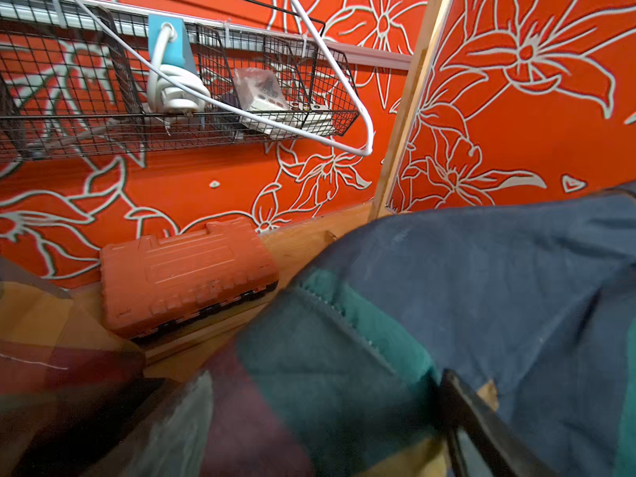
### Straight-line distance, the spot at (630, 382) to the spot at (37, 343)?
A. 0.363m
B. 0.217m
A

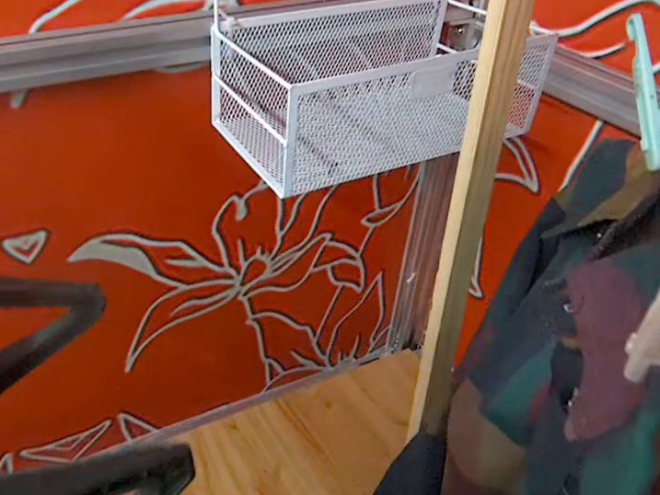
### Straight-line distance, the spot at (590, 136) to the spot at (111, 279)?
A. 0.216m
B. 2.300m
C. 0.475m
D. 1.046m
C

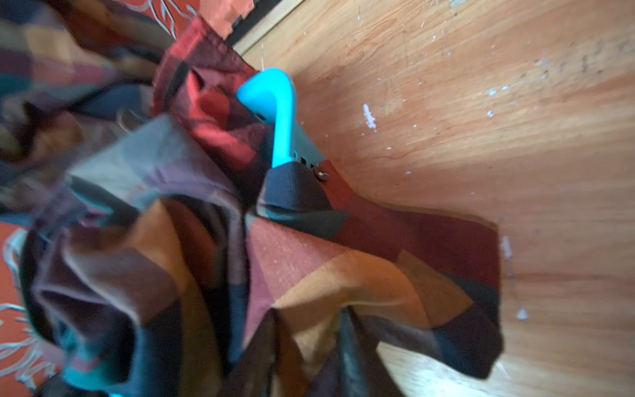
### Straight-line distance, the spot at (395, 77) to the spot at (314, 335)?
A. 0.098m
B. 0.206m
B

